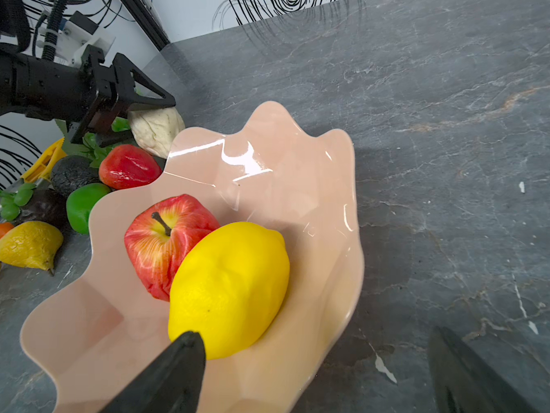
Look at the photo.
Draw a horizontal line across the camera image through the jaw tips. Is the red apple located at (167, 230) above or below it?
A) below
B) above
B
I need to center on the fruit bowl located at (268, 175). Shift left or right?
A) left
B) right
A
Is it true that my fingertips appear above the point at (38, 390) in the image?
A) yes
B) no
A
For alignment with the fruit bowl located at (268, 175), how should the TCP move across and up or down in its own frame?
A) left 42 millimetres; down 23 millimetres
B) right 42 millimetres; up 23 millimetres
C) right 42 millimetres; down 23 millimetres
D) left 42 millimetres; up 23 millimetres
A
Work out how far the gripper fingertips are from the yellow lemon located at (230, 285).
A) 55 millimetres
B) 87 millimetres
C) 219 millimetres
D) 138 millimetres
B
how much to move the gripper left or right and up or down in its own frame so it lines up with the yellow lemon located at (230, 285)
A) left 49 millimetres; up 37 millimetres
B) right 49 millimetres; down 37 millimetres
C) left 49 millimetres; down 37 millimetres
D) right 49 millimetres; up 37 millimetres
C
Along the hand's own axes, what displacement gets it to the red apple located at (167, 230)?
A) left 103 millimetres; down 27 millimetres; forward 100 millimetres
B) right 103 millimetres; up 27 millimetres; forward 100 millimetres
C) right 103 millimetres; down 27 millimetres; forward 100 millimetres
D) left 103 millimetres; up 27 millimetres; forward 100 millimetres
A
